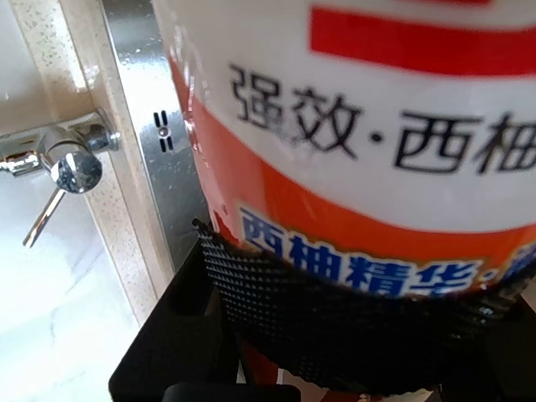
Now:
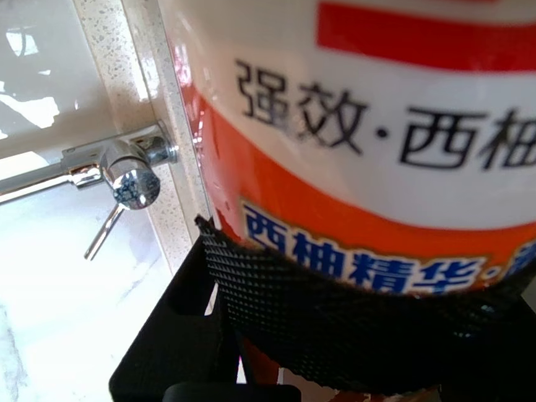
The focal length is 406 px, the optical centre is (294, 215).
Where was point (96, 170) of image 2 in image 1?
[34, 156]
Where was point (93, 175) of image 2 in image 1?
[31, 162]
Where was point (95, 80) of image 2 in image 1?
[28, 68]
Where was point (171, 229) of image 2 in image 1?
[114, 221]
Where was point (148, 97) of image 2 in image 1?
[86, 86]
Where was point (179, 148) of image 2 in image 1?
[120, 135]
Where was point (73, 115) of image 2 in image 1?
[3, 104]
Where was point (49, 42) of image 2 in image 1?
out of view
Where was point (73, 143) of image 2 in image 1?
[7, 131]
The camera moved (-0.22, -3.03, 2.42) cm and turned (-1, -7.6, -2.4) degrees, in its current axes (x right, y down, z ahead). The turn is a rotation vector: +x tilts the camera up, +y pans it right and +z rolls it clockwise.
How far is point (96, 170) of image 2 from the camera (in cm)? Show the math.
Same point in image 1: (34, 156)
Lens distortion: small
Without the rotation = (34, 156) rotated by (1, 7.6, 2.4) degrees = (106, 144)
Disparity in y = 144 - 170 = -26 px
Pixels from centre = 144 - 215 = -71 px
Depth = (focal length * move down - pixels from centre * move ahead) / disparity = (406 * (-3.03) - (-71) * 2.42) / (-26) = (-1230.18 - (-171.82)) / (-26) = -1058.36 / (-26) = 40.7 cm
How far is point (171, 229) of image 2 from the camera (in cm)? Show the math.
Same point in image 1: (114, 221)
Lens distortion: small
Without the rotation = (114, 221) rotated by (1, 7.6, 2.4) degrees = (175, 208)
Disparity in y = 208 - 229 = -21 px
Pixels from centre = 208 - 215 = -7 px
Depth = (focal length * move down - pixels from centre * move ahead) / disparity = (406 * (-3.03) - (-7) * 2.42) / (-21) = (-1230.18 - (-16.94)) / (-21) = -1213.24 / (-21) = 57.8 cm
